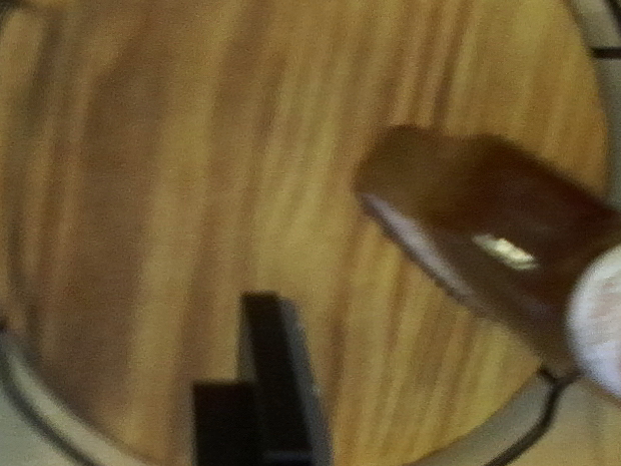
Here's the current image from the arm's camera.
The camera sees the spot at column 49, row 202 at a depth of 367 millimetres.
Seen from the camera, the brown bottle at column 506, row 246 lies at a depth of 255 millimetres.
Measured from the camera, the spot at column 167, row 362 is 381 millimetres away.
The real-world distance between the brown bottle at column 506, row 246 and the spot at column 358, row 81 is approximately 136 millimetres.
The picture puts the spot at column 358, row 81 at a depth of 376 millimetres.
As far as I can tell, the spot at column 326, row 393 is 393 millimetres from the camera.
The distance between the lens and the spot at column 432, row 456 is 406 millimetres.
In this image, the depth of the spot at column 53, row 366 is roughly 375 millimetres.
